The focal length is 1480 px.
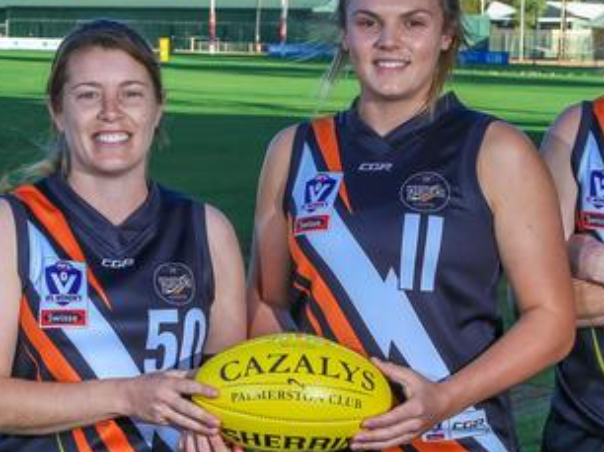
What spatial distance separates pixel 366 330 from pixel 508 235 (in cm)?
37

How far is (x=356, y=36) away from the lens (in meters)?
3.33

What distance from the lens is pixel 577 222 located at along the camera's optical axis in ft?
12.0

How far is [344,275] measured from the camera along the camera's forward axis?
327 centimetres

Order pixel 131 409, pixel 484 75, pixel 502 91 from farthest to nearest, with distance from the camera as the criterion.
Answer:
pixel 484 75, pixel 502 91, pixel 131 409

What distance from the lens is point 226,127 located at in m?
25.2

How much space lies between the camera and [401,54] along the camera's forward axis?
330cm

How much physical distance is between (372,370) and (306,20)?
115 centimetres

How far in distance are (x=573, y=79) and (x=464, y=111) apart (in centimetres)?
5138

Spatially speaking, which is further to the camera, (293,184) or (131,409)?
(293,184)

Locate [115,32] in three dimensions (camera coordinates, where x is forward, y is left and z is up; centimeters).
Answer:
(307, 39, 40)

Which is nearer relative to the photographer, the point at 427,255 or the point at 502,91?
the point at 427,255

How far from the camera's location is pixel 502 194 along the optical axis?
324 centimetres

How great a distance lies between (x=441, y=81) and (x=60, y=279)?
3.37ft

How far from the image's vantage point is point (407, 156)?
330cm

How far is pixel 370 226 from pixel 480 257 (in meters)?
0.25

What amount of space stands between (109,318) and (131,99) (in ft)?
1.48

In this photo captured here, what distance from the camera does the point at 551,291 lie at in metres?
3.24

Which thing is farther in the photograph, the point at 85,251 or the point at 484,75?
the point at 484,75

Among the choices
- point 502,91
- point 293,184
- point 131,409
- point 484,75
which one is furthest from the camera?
point 484,75

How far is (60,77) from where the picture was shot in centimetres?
308

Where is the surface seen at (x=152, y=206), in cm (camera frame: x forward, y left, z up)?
(309, 31, 4)

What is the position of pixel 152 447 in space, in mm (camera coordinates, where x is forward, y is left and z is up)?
(2995, 304, -451)
